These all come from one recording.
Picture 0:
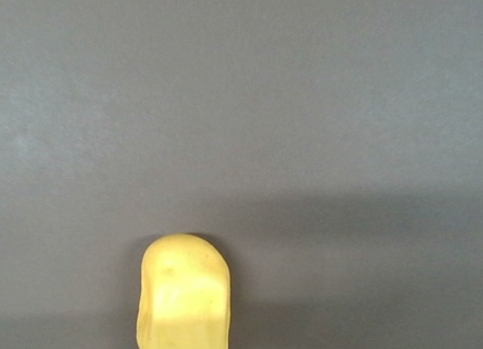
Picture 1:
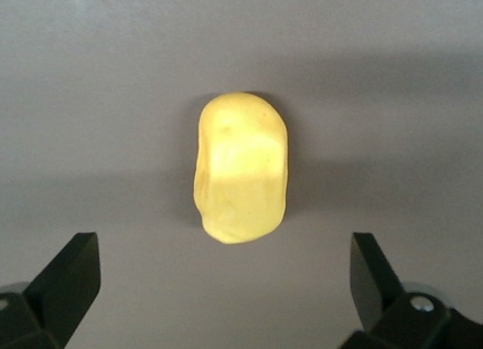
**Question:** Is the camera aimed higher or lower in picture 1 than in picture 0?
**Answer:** Lower

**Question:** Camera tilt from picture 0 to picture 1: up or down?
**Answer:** Down

